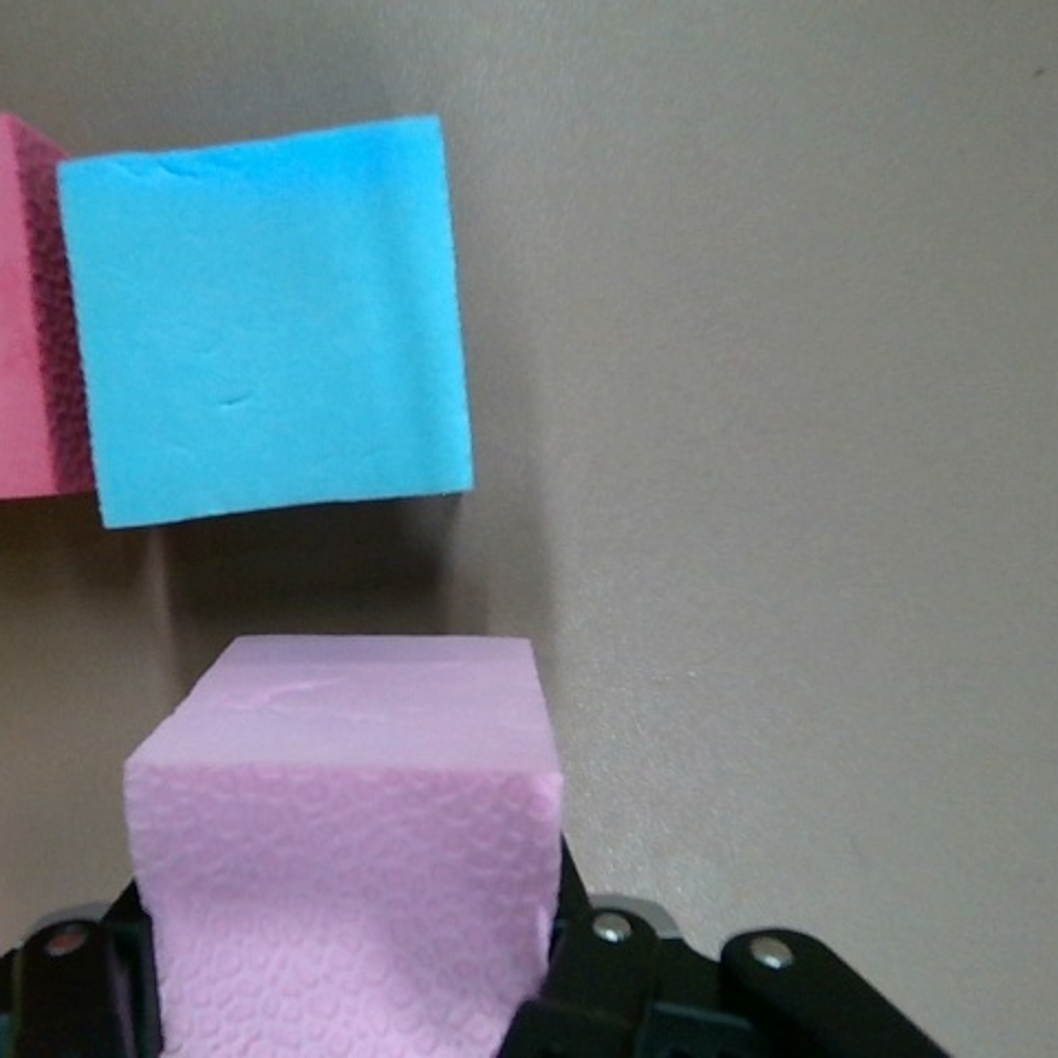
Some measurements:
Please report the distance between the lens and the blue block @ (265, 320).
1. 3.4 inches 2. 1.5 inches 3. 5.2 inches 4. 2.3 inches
3
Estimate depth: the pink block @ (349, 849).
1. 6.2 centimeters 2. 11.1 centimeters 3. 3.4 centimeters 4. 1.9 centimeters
2
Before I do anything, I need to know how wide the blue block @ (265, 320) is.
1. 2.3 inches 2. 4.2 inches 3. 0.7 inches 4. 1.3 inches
1
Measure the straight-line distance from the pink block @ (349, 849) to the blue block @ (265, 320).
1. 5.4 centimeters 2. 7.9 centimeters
2
